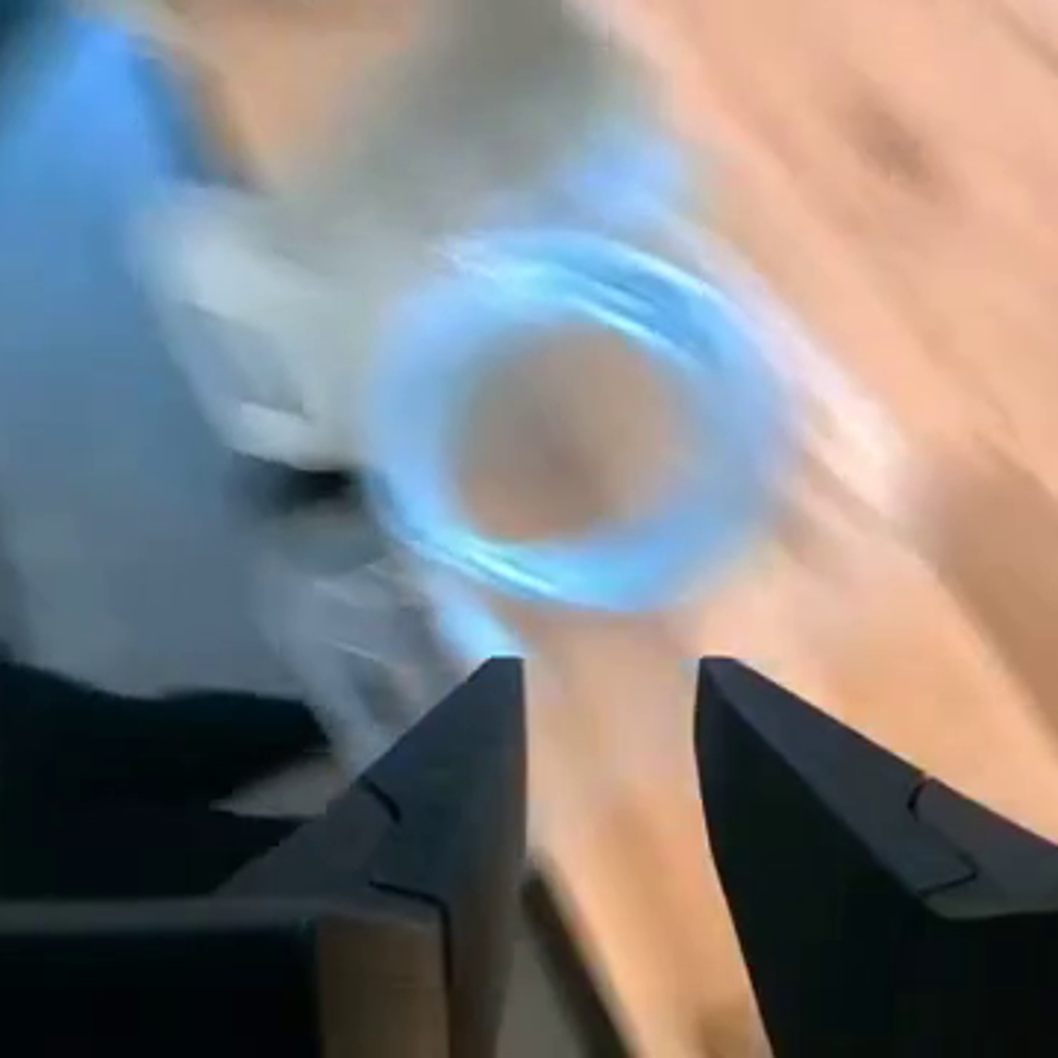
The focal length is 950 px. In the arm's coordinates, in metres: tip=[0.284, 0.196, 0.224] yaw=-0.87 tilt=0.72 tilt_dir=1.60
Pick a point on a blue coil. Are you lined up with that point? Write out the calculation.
Blue coil: at (574, 427)
Going straight down, the gripper lands at: (989, 630)
Error right in the picture ≈ -0.146 m
Error up in the picture ≈ 0.078 m
Picture right, in the arm's axes = (cos(yaw), sin(yaw)) = (cos(-0.87), sin(-0.87)) = (0.645, -0.764)
Picture up, in the arm's axes = (-sin(yaw), cos(yaw)) = (0.764, 0.645)
Move = error right × picture right + error up × picture up = -0.146 × (0.645, -0.764) + 0.078 × (0.764, 0.645) = (-0.035, 0.162) m
Goal = tip + move = (0.284, 0.196) + (-0.035, 0.162) = (0.249, 0.358) m
Length of the move = √((-0.035)² + 0.162²) = 0.166 m
Lined up (within 0.02 m)? 0.166 ≥ 0.02, so no
